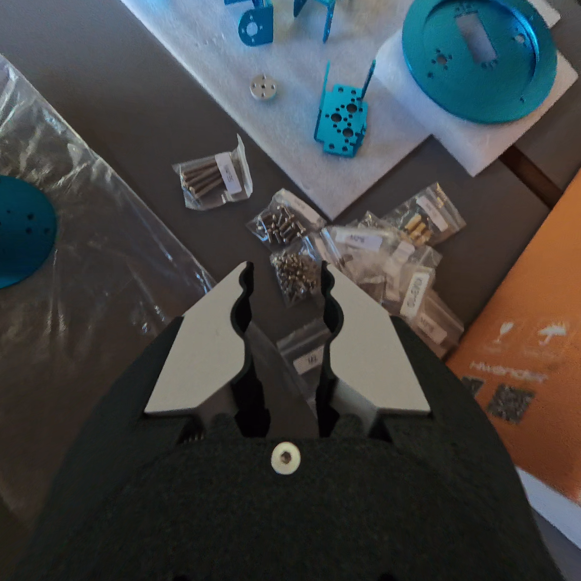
is the camera less than 300 mm away from point (339, 142)
(Y/N)
Y
Give me the range from the camera to point (201, 203).
175 mm
Estimate depth: point (483, 226).
188 mm
Estimate the distance between the camera and point (307, 267).
171 mm
From the camera, how far is point (36, 122)?
177 mm
How far away from the viewer does point (494, 231) sit?
188 mm
